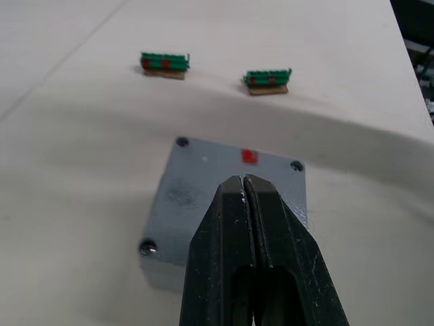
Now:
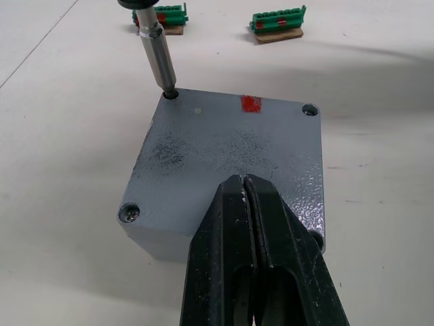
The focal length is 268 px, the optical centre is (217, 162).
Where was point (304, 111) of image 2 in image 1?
[293, 166]
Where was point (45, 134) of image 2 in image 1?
[51, 162]
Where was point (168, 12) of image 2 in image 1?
[172, 60]
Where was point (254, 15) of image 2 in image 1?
[248, 71]
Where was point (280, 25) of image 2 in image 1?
[270, 82]
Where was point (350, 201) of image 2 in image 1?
[325, 243]
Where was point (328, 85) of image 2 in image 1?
[309, 138]
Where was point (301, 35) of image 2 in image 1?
[286, 91]
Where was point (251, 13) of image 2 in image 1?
[245, 67]
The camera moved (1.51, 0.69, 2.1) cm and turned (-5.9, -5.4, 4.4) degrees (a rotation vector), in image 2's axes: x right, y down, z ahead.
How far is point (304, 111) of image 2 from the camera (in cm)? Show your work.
Same point in image 1: (293, 166)
Lens distortion: small
Without the rotation = (293, 166) rotated by (5.9, 5.4, -4.4) degrees = (321, 131)
Parallax in y = 131 - 111 = 20 px
Pixels from centre = 131 - 162 = -31 px
Depth = (focal length × move down - pixels from centre × move ahead) / parallax = (268 × 0.69 - (-31) × 2.1) / 20 = (184.92 - (-65.1)) / 20 = 250.02 / 20 = 12.5 cm
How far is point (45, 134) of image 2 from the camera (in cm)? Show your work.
Same point in image 1: (51, 162)
Lens distortion: small
Without the rotation = (51, 162) rotated by (5.9, 5.4, -4.4) degrees = (83, 146)
Parallax in x = 83 - 45 = 38 px
Pixels from centre = 83 - 217 = -134 px
Depth = (focal length × move right - pixels from centre × move ahead) / parallax = (268 × 1.51 - (-134) × 2.1) / 38 = (404.68 - (-281.4)) / 38 = 686.08 / 38 = 18.1 cm
